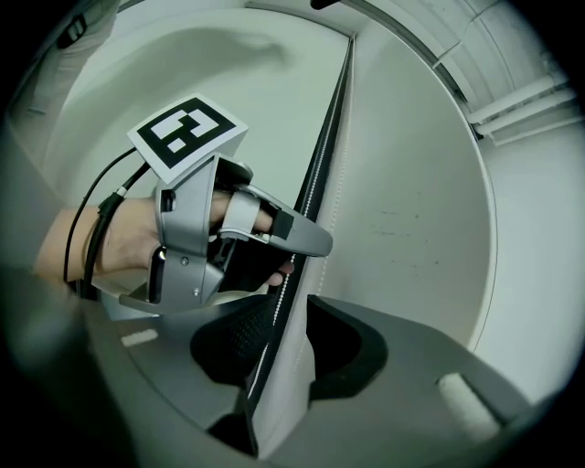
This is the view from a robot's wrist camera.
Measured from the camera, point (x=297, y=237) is twelve centimetres away.
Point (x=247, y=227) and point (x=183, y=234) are five centimetres apart.
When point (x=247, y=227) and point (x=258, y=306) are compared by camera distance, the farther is point (x=247, y=227).
